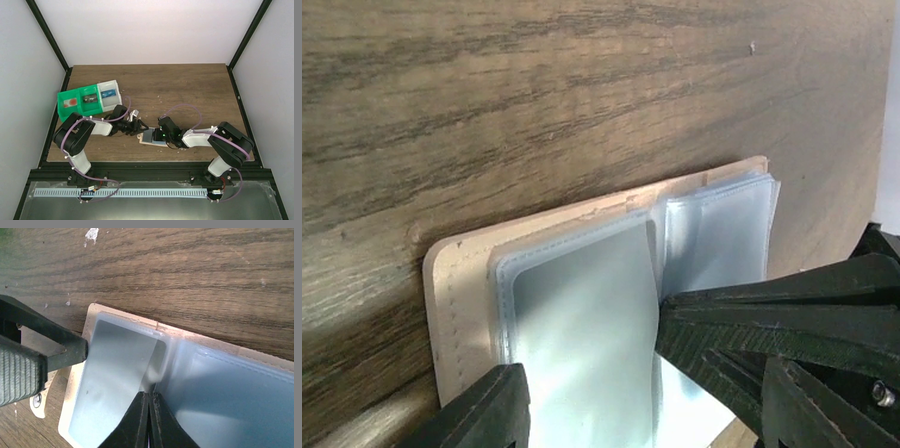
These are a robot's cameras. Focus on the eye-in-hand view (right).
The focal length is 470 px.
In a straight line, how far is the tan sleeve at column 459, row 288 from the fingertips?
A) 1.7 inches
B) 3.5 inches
A)
